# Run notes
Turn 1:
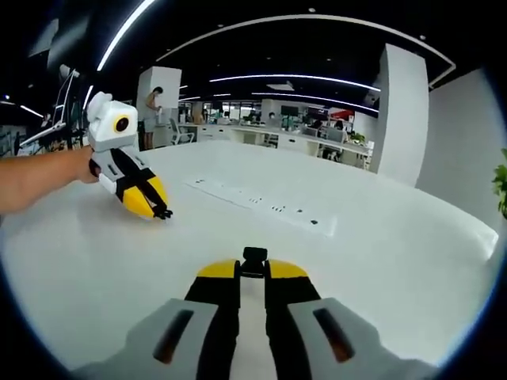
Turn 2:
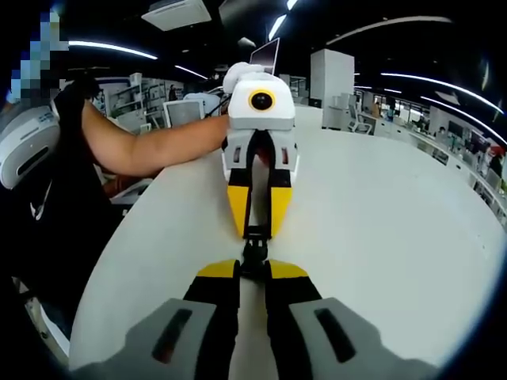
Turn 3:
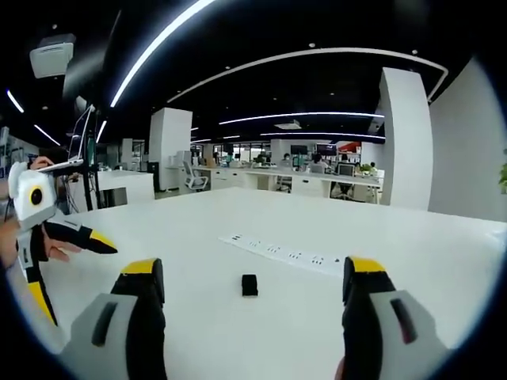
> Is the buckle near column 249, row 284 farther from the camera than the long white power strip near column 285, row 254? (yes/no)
no
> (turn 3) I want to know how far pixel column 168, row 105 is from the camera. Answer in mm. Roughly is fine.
4060 mm
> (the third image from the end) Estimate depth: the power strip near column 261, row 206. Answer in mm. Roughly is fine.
256 mm
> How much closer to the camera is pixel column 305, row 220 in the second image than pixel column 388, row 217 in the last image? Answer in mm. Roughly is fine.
253 mm
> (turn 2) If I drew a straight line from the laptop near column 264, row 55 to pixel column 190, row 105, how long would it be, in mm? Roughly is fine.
990 mm
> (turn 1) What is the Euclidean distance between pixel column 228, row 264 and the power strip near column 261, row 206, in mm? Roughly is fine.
164 mm
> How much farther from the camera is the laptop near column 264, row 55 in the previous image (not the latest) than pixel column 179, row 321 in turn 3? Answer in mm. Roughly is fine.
531 mm
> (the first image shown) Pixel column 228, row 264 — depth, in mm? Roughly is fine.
96 mm
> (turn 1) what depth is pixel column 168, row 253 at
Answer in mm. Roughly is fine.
144 mm
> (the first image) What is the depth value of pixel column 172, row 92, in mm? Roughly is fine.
3633 mm
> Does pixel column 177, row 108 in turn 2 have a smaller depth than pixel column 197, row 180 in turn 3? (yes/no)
yes
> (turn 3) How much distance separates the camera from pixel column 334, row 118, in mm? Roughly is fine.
4135 mm
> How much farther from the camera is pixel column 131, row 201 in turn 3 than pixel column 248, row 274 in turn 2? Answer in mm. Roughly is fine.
1498 mm
